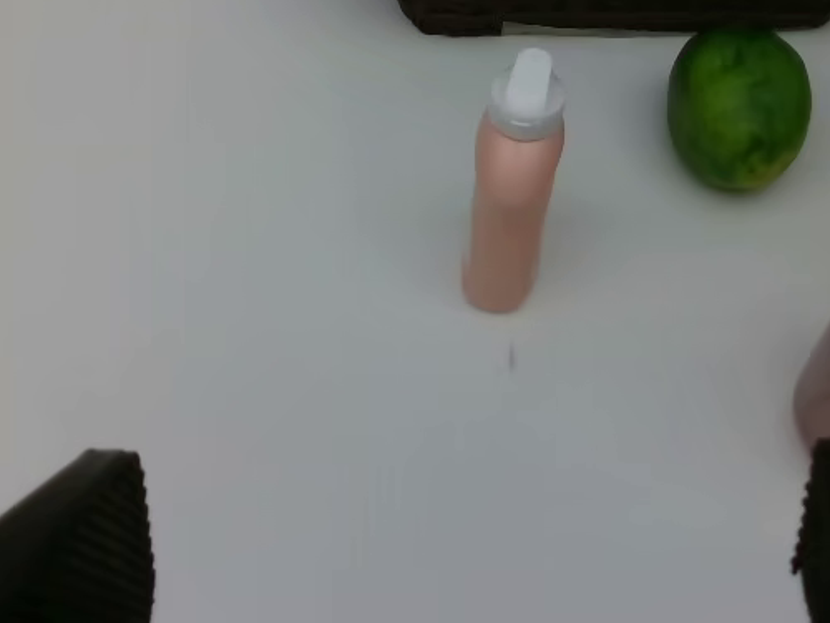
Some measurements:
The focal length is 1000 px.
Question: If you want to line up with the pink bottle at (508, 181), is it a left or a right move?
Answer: Right.

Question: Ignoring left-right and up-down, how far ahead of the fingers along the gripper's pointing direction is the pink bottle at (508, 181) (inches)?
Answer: 9.4 in.

